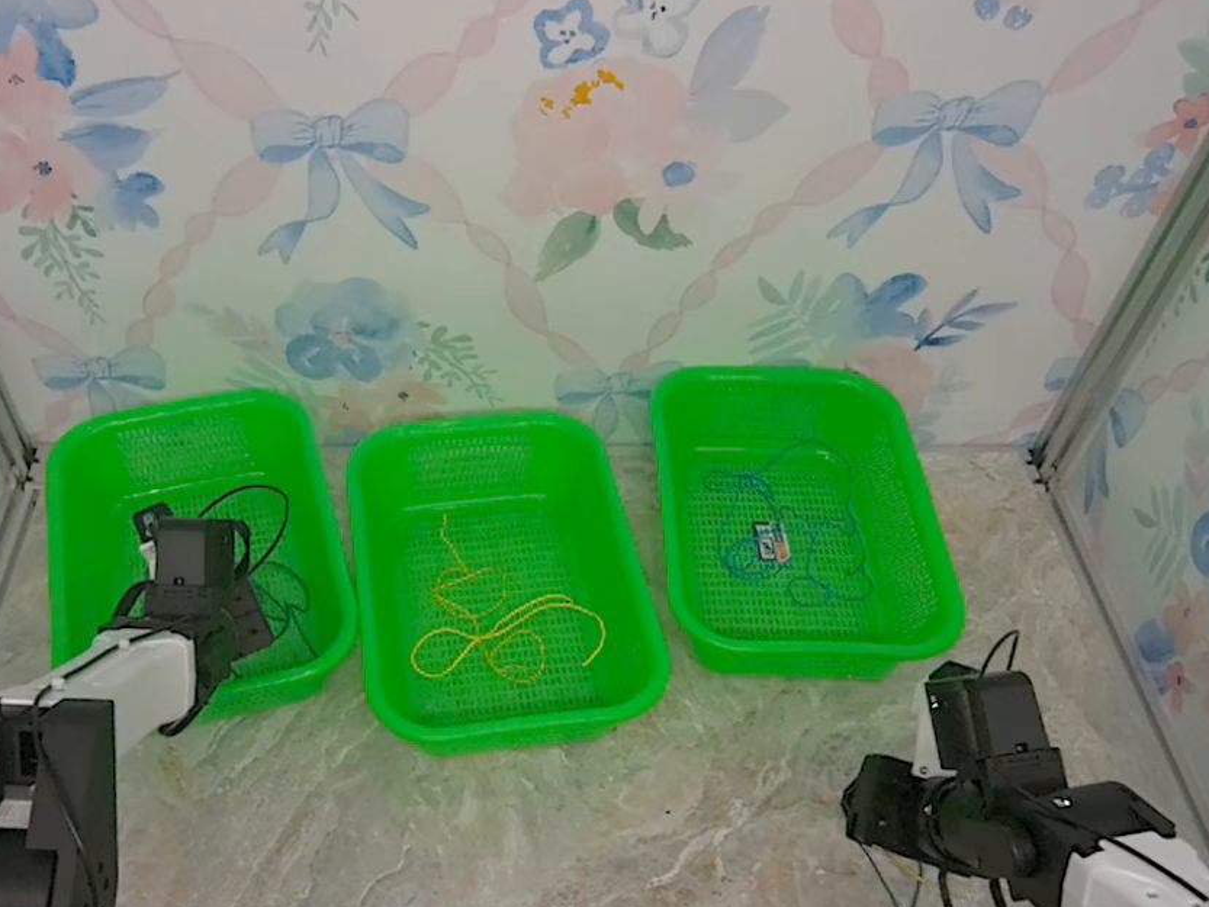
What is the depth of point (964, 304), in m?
1.114
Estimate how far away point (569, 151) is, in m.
0.988
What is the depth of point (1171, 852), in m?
0.576
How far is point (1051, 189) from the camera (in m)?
1.025
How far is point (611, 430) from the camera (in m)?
1.253
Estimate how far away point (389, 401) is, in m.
1.227
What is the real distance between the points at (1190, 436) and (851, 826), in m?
0.580
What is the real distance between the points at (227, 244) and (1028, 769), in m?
0.829
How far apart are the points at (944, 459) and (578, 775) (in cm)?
60.3
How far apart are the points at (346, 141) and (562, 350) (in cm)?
32.1
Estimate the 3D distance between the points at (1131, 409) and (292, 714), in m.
0.920
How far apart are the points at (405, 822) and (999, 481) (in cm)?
76.6
